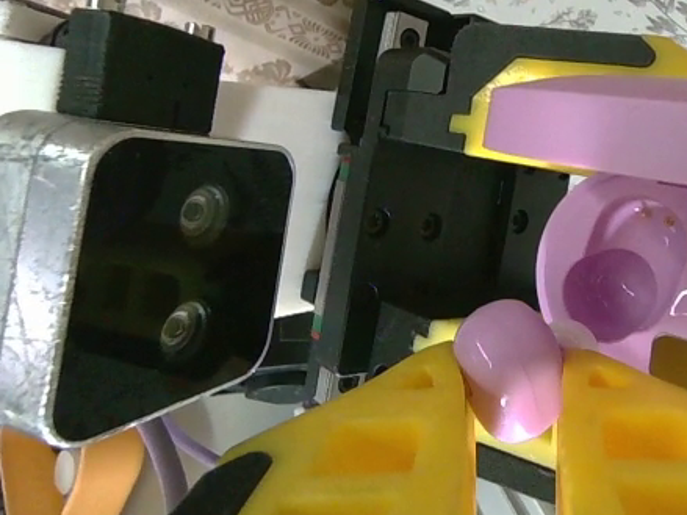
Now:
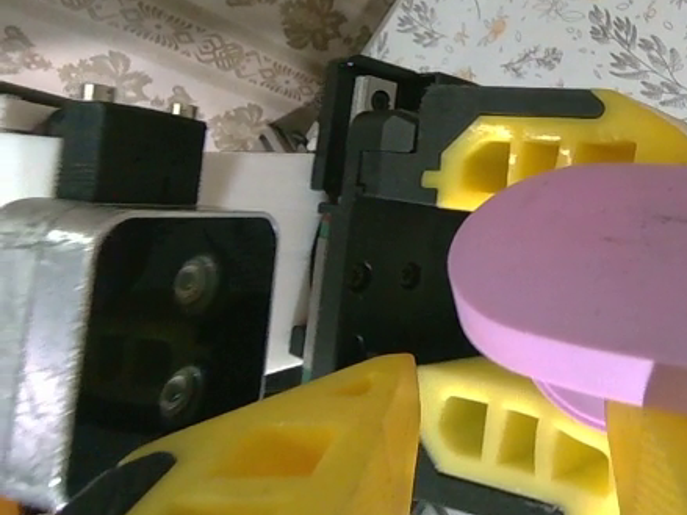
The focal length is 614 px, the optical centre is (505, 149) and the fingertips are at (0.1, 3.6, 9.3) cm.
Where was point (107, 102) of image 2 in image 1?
[114, 12]
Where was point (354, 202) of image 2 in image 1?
[376, 144]
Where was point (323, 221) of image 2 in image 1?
[342, 162]
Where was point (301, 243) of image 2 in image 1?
[318, 184]
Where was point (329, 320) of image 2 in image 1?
[343, 266]
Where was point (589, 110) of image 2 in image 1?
[637, 58]
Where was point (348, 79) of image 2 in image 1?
[377, 14]
